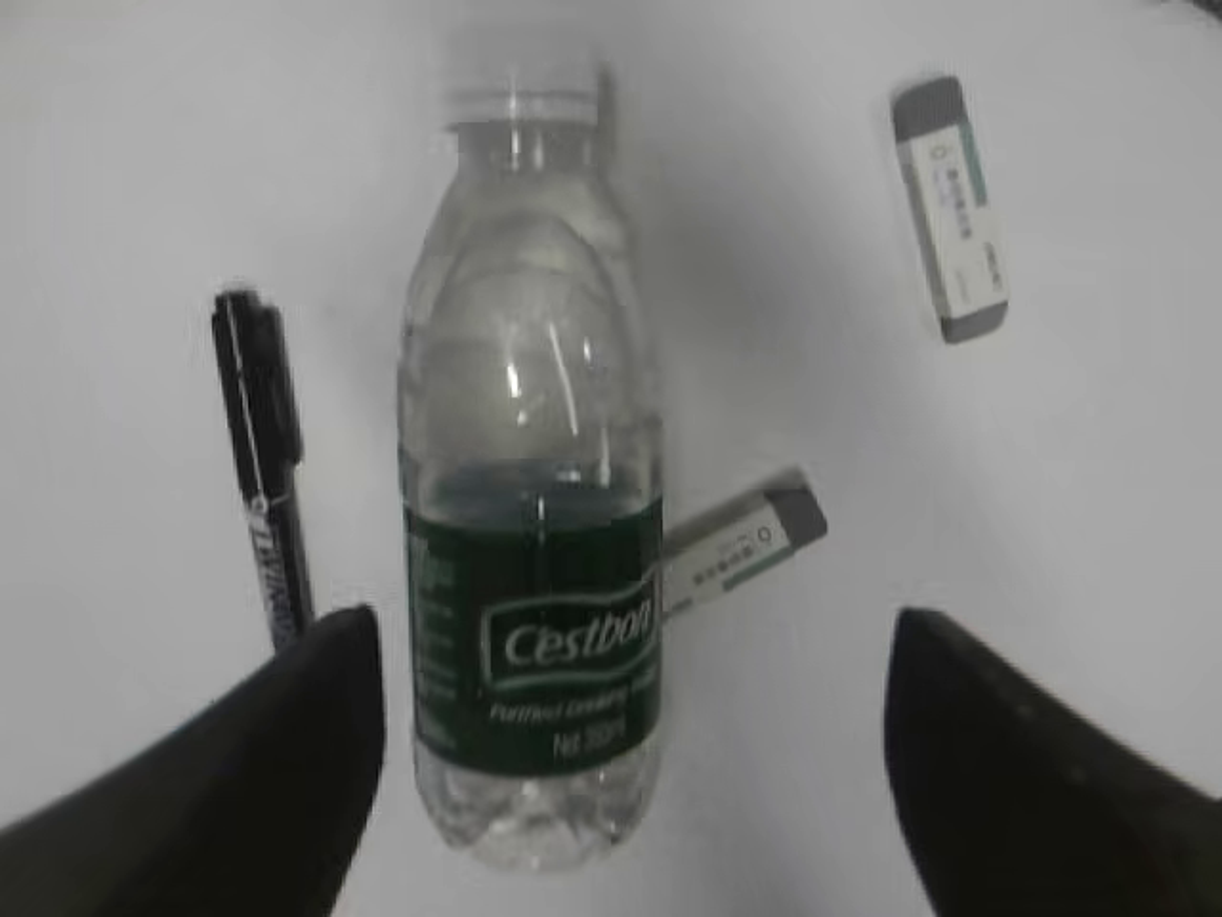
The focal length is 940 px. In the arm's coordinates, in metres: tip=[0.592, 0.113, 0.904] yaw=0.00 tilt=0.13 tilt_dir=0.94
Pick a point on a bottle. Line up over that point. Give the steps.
Bottle: at (527, 392)
Going straight down, the gripper lands at: (598, 486)
Gap right in the image ≈ -0.014 m
Gap up in the image ≈ 0.019 m
Image right, in the arm's axes = (cos(yaw), sin(yaw)) = (cos(0.00), sin(0.00)) = (1.000, 0.000)
Image up, in the arm's axes = (-sin(yaw), cos(yaw)) = (0.000, 1.000)
Move = gap right × image right + gap up × image up = -0.014 × (1.000, 0.000) + 0.019 × (0.000, 1.000) = (-0.014, 0.019) m
Goal = tip + move = (0.592, 0.113) + (-0.014, 0.019) = (0.578, 0.132) m
Length of the move = √((-0.014)² + 0.019²) = 0.024 m
Lined up before moving (within 0.02 m)? 0.024 ≥ 0.02, so no
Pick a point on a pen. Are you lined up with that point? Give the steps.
Pen: at (249, 329)
Going straight down, the gripper lands at: (598, 486)
Gap right in the image ≈ -0.079 m
Gap up in the image ≈ 0.025 m
Image right, in the arm's axes = (cos(yaw), sin(yaw)) = (cos(0.00), sin(0.00)) = (1.000, 0.000)
Image up, in the arm's axes = (-sin(yaw), cos(yaw)) = (0.000, 1.000)
Move = gap right × image right + gap up × image up = -0.079 × (1.000, 0.000) + 0.025 × (0.000, 1.000) = (-0.079, 0.025) m
Goal = tip + move = (0.592, 0.113) + (-0.079, 0.025) = (0.513, 0.138) m
Length of the move = √((-0.079)² + 0.025²) = 0.083 m
Lined up (within 0.02 m)? 0.083 ≥ 0.02, so no
